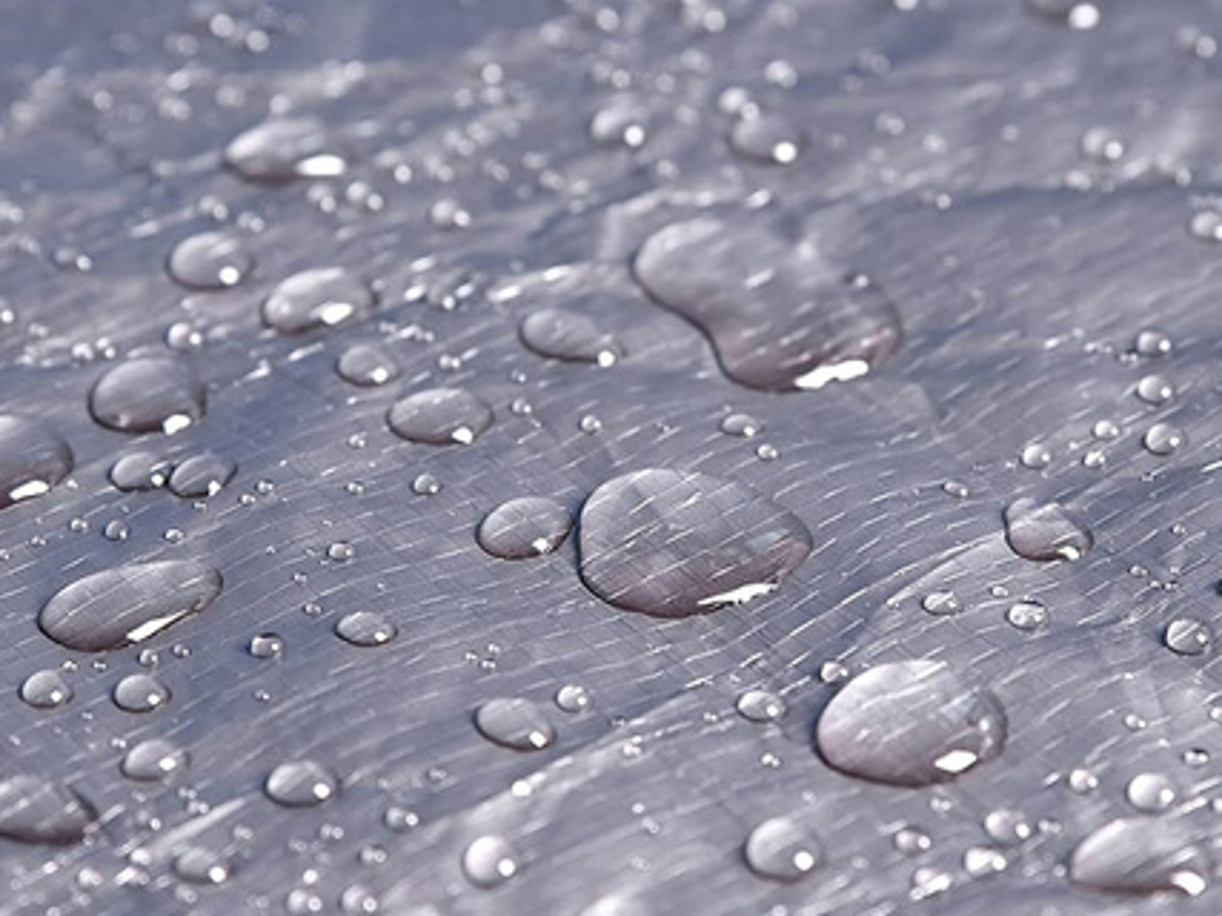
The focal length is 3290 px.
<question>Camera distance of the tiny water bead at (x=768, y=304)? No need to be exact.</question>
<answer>6in</answer>
